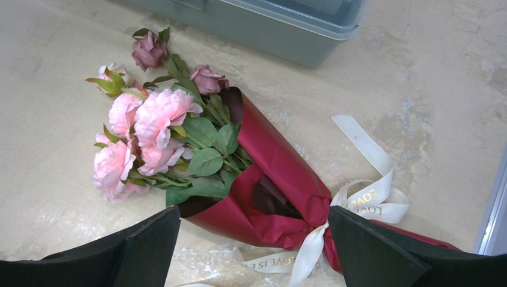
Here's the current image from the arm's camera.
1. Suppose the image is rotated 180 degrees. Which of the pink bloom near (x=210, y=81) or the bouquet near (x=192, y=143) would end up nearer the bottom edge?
The pink bloom
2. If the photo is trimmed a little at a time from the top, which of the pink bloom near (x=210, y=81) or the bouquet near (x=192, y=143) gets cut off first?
The pink bloom
